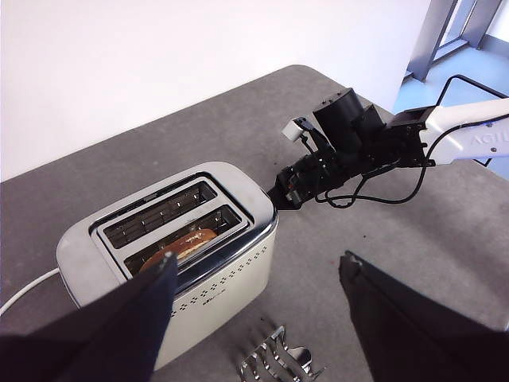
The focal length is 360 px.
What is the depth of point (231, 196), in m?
0.48
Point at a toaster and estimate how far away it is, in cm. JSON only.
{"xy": [103, 251], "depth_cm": 41.1}
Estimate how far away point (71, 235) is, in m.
0.43
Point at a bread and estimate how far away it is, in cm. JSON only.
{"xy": [184, 246], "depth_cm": 42.8}
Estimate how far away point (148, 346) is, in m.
0.10
